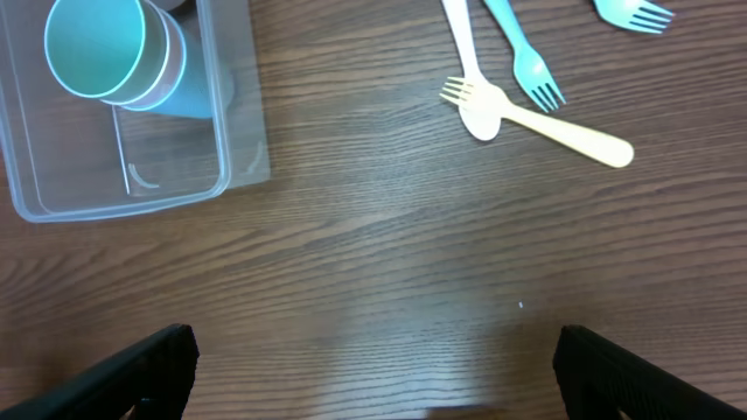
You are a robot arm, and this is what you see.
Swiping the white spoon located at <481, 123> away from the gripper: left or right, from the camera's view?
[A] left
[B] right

B

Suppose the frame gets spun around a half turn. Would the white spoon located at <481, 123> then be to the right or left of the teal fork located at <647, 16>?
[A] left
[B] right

B

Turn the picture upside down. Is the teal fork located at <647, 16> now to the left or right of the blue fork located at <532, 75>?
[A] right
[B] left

B

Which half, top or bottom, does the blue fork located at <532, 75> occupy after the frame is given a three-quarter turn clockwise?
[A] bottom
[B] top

B

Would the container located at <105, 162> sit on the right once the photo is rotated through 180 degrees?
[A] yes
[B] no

A

